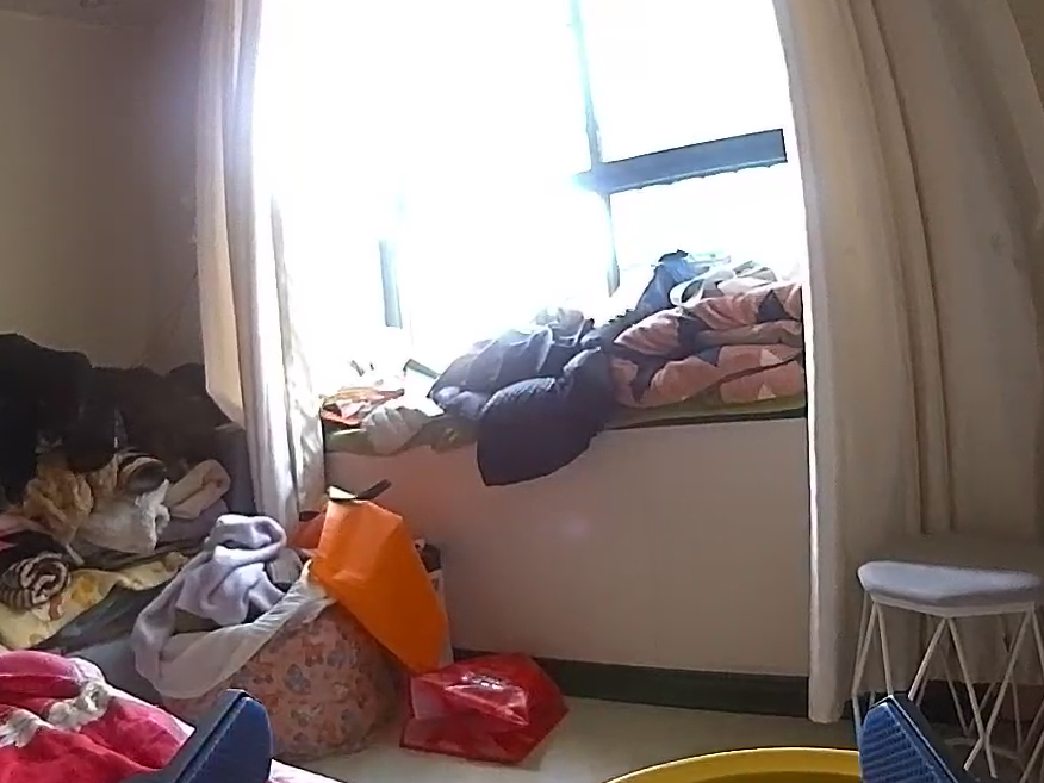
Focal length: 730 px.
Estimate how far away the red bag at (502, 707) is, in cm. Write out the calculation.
Actual size ~ 35.5 cm
Endpoints: (409, 696), (564, 715)
Size in pixels = sqrt((564 - 409)**2 + (715 - 696)**2) = 156 px
Distance = focal length * actual size / size in pixels = 730 * 35.5 / 156 = 166.1 cm
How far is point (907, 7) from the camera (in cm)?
100.5
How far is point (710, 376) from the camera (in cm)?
143.9
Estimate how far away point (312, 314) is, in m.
2.023
